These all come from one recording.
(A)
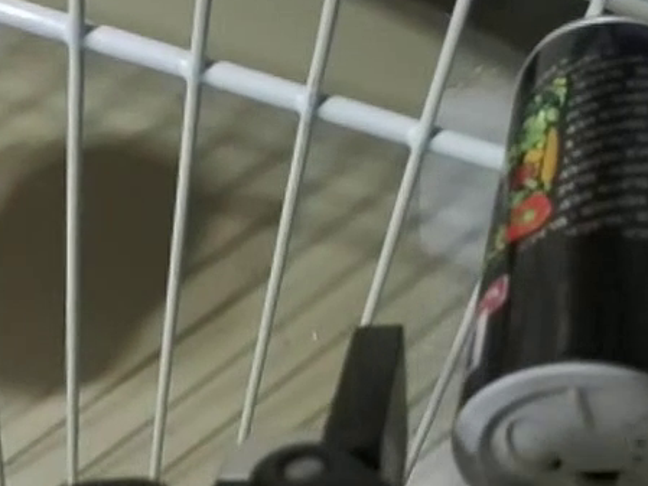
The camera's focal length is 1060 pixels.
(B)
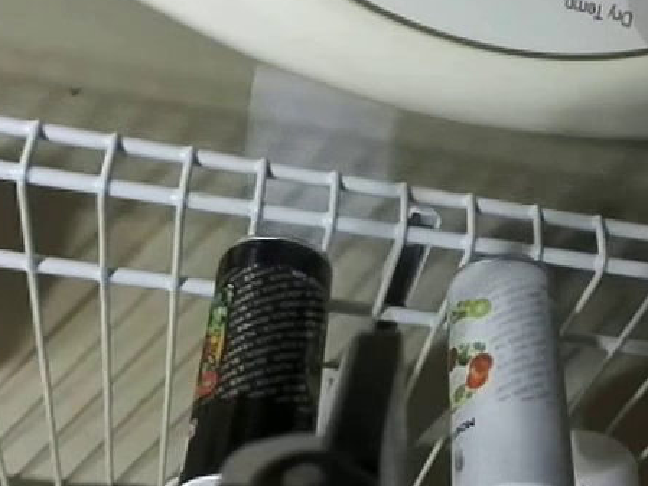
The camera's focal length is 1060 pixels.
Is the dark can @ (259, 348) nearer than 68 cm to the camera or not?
yes

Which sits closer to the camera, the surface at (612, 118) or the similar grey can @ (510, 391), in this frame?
similar grey can @ (510, 391)

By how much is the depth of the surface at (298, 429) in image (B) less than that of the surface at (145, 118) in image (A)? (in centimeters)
27.9

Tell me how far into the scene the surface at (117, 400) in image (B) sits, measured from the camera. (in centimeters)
68.0

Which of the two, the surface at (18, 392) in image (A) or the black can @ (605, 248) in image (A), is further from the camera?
surface at (18, 392) in image (A)

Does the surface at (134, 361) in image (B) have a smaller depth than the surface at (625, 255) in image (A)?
no

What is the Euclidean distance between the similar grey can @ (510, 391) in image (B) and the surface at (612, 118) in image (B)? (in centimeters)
24.2

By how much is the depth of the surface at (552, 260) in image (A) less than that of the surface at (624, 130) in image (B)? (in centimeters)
39.6

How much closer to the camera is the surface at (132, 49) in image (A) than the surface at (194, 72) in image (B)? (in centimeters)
60.9

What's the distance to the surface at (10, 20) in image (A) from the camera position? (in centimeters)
23.3

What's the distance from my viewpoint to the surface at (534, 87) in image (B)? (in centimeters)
51.5

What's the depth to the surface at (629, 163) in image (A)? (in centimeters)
16.5

